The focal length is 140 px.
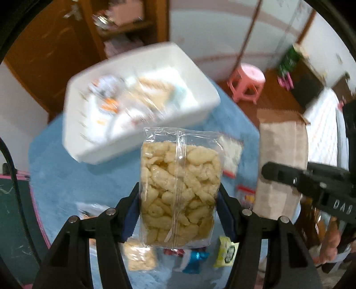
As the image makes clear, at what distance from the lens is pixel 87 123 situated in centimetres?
29.7

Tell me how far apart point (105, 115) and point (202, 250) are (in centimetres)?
35.7

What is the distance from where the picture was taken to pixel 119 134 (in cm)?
20.1

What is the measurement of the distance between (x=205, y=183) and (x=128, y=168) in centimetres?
21.1

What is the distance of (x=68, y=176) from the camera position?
252 millimetres

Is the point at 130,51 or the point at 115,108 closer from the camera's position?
the point at 115,108

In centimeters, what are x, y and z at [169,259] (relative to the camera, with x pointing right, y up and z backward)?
(-1.6, -21.7, -20.8)

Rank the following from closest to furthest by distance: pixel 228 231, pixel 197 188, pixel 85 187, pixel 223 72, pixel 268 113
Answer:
pixel 228 231
pixel 197 188
pixel 268 113
pixel 85 187
pixel 223 72

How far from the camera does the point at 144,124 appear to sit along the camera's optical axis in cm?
20.8

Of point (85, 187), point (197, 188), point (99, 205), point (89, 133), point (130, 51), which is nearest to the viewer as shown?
point (197, 188)

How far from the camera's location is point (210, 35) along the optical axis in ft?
2.147

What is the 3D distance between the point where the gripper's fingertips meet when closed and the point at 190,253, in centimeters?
16.0

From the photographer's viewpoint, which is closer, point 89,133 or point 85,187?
point 85,187

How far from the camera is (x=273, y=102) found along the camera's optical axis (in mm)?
1200

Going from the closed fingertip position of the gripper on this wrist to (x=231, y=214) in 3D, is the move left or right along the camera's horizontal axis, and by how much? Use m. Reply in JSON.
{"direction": "right", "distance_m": 0.032}

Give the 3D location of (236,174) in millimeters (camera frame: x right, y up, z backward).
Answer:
(125, -50, -267)

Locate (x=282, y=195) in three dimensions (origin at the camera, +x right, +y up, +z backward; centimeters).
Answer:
(10.8, -4.5, -10.3)

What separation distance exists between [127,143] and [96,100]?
0.669 feet

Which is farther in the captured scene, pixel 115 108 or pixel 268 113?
pixel 115 108

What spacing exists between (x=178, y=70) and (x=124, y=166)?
0.949 ft

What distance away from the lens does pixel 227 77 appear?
47.31 inches

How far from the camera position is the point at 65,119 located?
20.7 centimetres

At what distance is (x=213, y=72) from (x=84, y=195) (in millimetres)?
1245

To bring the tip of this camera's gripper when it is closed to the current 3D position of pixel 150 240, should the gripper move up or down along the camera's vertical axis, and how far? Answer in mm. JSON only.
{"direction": "down", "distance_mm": 29}

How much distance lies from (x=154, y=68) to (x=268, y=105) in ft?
4.487

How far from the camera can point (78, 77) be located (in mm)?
253

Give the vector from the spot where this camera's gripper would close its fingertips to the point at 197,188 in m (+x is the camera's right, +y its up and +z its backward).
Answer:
(0.014, 0.009, 0.040)
